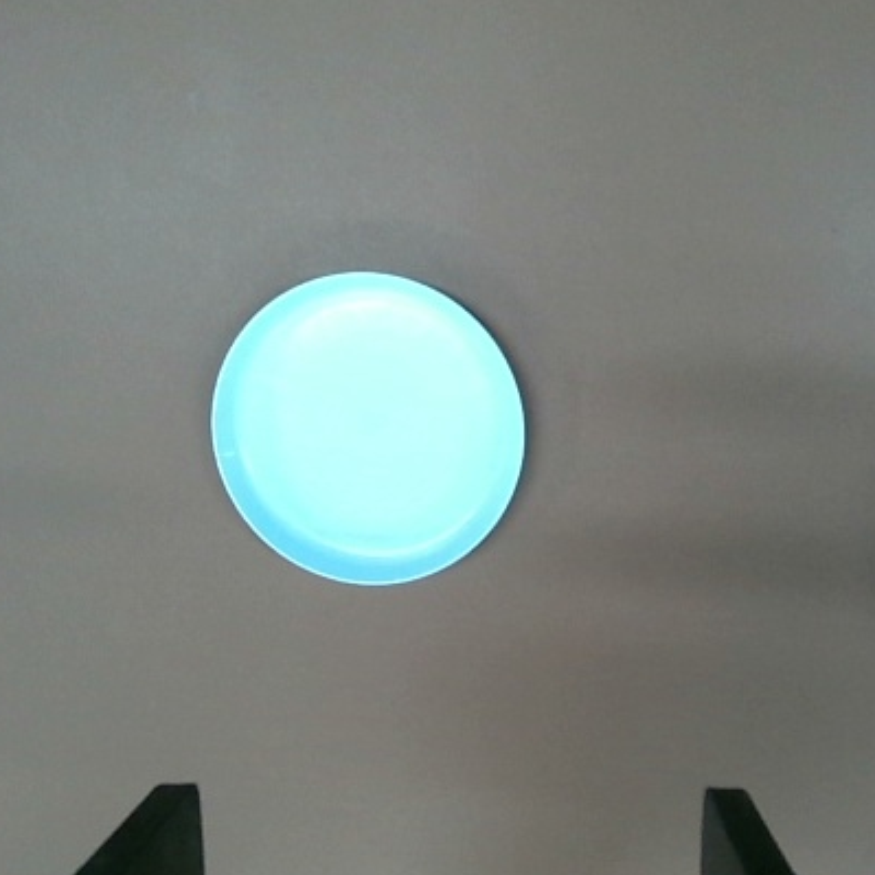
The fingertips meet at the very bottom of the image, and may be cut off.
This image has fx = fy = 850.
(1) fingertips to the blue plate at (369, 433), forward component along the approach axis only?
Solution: 0.354 meters along the approach axis.
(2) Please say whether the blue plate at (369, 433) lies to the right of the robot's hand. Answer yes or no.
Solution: no
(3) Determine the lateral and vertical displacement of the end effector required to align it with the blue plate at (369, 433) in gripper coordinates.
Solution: You'd move 0.071 meters to the left and 0.080 meters up.
